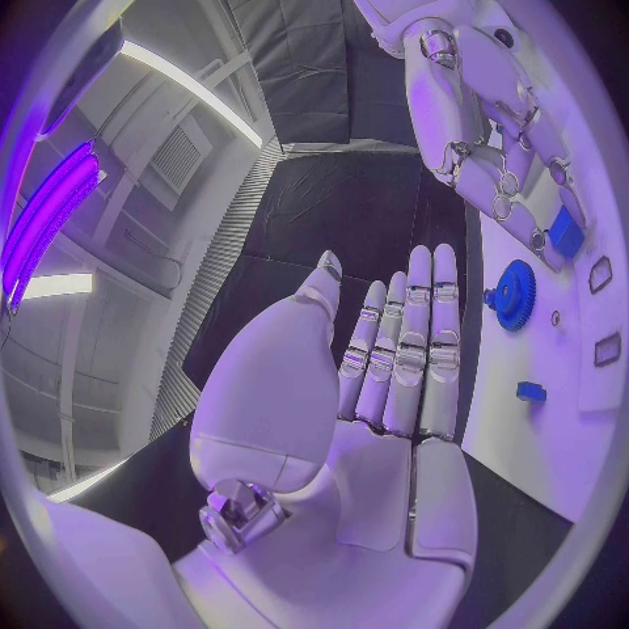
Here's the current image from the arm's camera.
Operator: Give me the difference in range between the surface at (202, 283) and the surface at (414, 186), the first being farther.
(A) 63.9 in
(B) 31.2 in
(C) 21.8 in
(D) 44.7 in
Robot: (C)
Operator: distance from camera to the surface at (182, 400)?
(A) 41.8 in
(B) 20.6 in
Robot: (A)
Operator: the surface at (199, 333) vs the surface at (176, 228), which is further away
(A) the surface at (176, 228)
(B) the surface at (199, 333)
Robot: (A)
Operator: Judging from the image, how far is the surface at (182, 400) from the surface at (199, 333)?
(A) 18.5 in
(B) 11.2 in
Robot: (A)
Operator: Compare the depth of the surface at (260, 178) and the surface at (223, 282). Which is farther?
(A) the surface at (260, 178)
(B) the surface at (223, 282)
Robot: (A)
